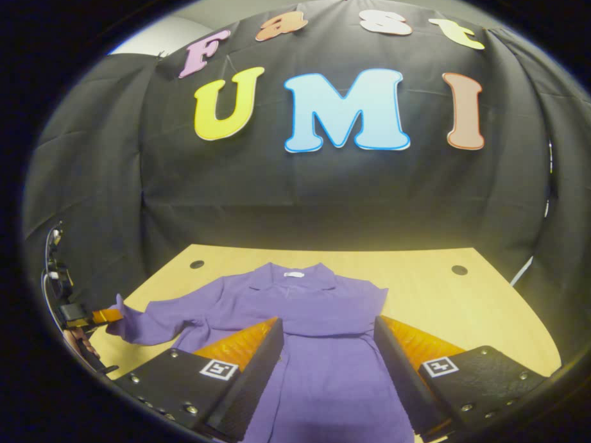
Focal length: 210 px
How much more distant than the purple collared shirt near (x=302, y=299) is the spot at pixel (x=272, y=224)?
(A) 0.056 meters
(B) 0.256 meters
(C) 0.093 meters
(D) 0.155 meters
(B) 0.256 meters
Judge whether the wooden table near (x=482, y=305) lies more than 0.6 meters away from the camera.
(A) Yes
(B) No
(B) No
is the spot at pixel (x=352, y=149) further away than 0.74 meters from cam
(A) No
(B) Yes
(A) No
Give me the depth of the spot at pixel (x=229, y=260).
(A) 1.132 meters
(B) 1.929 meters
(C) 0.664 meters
(C) 0.664 meters
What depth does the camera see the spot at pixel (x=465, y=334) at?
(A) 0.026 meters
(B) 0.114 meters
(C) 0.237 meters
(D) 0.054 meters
(C) 0.237 meters
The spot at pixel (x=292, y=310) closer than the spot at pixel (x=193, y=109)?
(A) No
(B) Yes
(B) Yes
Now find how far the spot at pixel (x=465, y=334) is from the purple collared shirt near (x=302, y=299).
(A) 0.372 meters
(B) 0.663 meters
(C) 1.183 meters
(A) 0.372 meters
